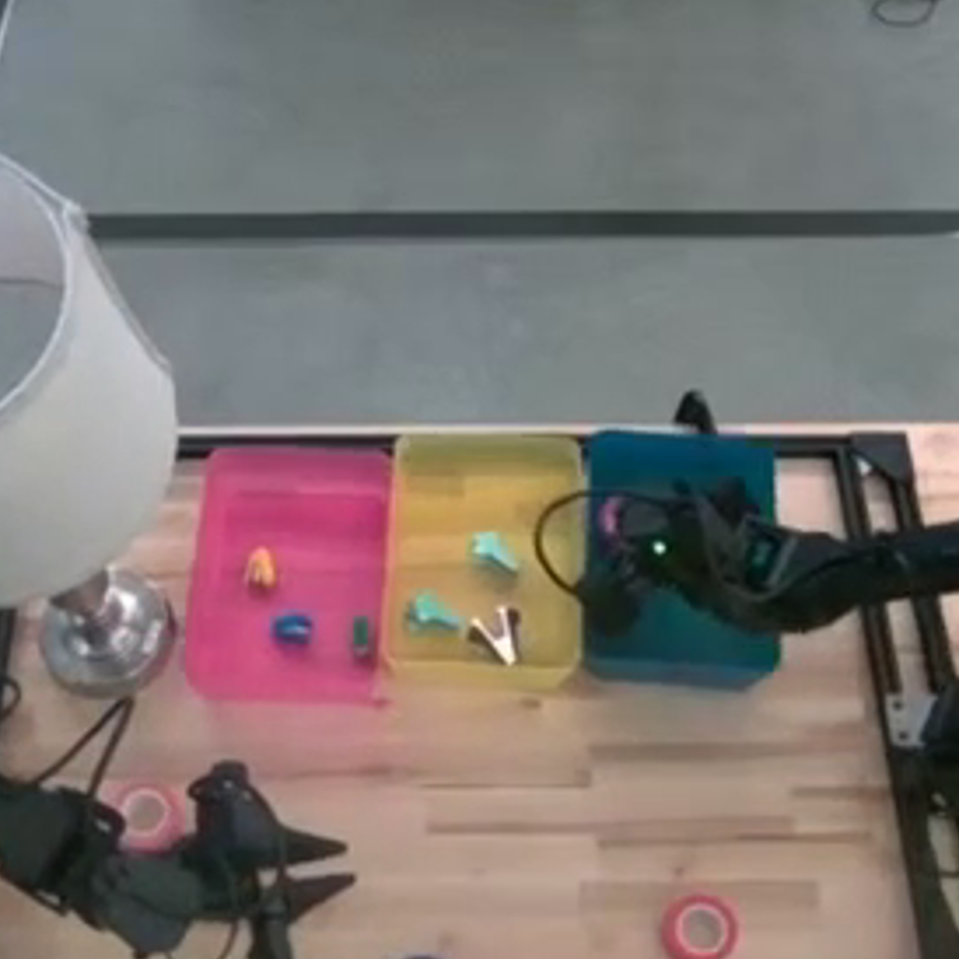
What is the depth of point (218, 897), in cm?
84.4
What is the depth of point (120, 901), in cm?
74.6
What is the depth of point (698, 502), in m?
0.877
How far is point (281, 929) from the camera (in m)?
0.820
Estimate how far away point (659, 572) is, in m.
0.998
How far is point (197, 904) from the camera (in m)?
0.839
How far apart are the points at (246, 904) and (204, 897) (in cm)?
3.5
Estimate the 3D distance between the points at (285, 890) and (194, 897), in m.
0.068
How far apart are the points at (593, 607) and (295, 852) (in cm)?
34.5
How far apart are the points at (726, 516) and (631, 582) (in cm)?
10.6
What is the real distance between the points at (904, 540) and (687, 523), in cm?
16.1
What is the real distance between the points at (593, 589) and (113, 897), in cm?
50.0
